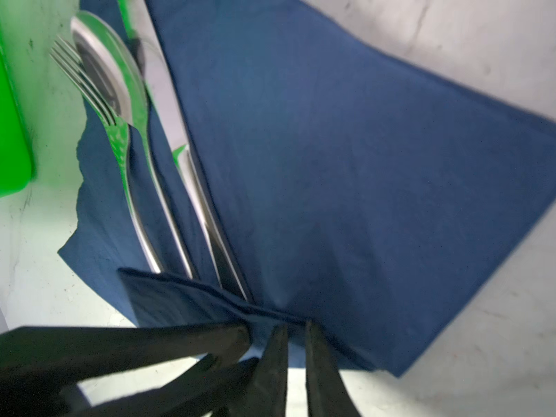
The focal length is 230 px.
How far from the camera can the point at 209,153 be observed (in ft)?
0.33

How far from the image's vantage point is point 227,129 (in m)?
0.09

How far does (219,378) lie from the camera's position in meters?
0.08

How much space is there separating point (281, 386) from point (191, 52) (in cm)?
11.3

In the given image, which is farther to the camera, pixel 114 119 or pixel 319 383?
pixel 114 119

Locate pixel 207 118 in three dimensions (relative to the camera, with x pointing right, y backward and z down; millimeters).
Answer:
(-28, -97, -35)

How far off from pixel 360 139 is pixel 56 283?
0.34m

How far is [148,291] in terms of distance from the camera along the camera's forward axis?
0.493 feet

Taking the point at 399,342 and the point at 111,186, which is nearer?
the point at 399,342

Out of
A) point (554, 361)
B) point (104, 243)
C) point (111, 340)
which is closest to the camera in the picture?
point (554, 361)

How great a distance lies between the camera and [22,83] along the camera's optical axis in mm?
193

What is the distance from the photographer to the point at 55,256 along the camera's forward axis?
0.812ft

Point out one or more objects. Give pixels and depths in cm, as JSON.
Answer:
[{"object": "napkin", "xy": [325, 181], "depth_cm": 7.7}, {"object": "utensils", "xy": [102, 65], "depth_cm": 10.8}, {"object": "table", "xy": [506, 325], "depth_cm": 6.1}]

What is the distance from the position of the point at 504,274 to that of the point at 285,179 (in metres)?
0.07

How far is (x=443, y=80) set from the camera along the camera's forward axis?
5.6cm

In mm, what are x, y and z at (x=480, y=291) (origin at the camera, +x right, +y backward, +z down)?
(57, -62, 22)

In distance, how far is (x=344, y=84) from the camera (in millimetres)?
67
